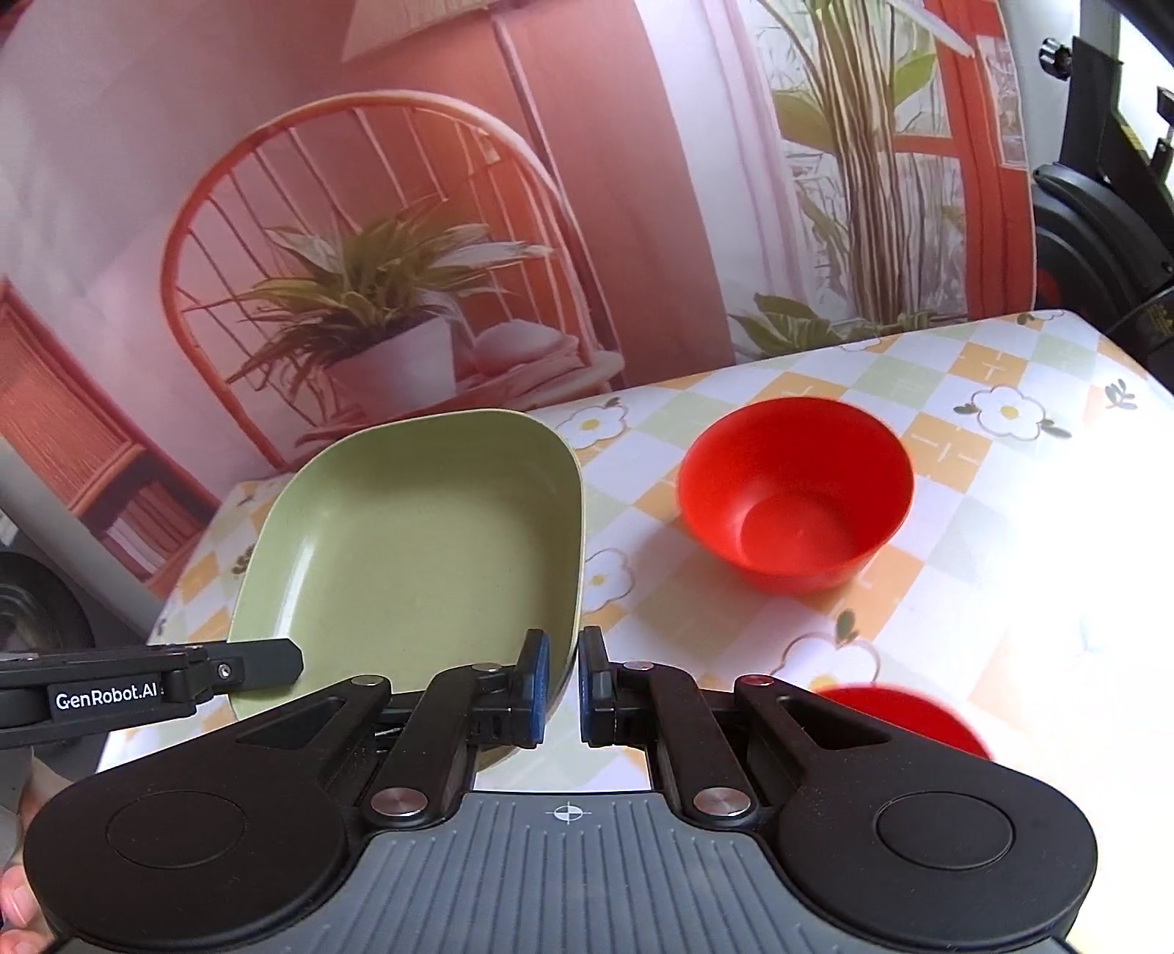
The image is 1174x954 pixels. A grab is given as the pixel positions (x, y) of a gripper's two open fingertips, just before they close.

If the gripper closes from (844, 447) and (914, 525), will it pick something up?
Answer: No

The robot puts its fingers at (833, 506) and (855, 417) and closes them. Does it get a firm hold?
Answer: Yes

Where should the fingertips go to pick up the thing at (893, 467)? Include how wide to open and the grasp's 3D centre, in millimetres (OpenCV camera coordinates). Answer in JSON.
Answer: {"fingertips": [[830, 511], [919, 457]], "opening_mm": 67, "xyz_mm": [167, -16, 259]}

